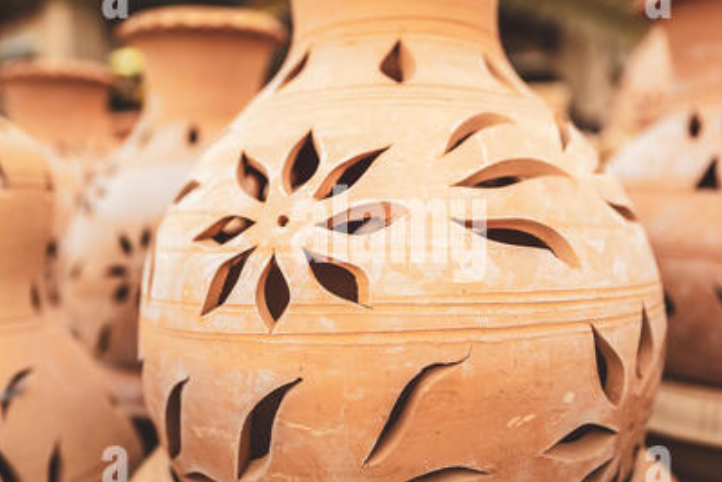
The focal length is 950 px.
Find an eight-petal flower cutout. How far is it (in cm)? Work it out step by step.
Position in the image: (292, 227)
Edge pixels: (201, 312), (388, 147)
Size in the image = √((388 - 201)² + (312 - 147)²) = 249 px
Real size ≈ 13.5 cm
Depth = focal length × real size / size in the image = 950 × 13.5 / 249 = 51.5 cm
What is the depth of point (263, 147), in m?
0.54
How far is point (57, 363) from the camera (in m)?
0.64
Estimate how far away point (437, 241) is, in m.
0.49
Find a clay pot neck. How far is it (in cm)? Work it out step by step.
Position in the image: (201, 75)
Edge pixels: (145, 82), (266, 66)
Size in the image = √((266 - 145)² + (82 - 66)²) = 122 px
Real size ≈ 10.9 cm
Depth = focal length × real size / size in the image = 950 × 10.9 / 122 = 84.9 cm
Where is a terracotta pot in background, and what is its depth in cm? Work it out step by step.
Position in the image: (158, 167)
Edge pixels: (85, 345), (219, 11)
Size in the image = √((219 - 85)² + (345 - 11)²) = 360 px
Real size ≈ 31.5 cm
Depth = focal length × real size / size in the image = 950 × 31.5 / 360 = 83.1 cm
